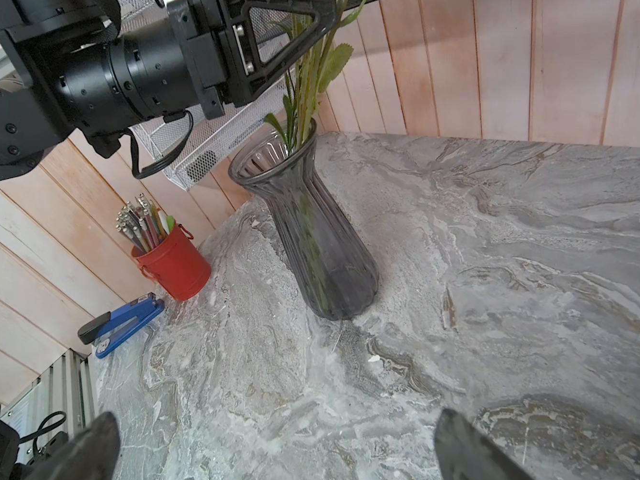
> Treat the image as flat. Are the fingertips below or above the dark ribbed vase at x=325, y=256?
below
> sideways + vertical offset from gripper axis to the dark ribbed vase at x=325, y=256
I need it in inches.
right by 1.8 inches; down by 3.0 inches
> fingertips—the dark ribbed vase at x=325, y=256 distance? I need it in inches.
10.2 inches
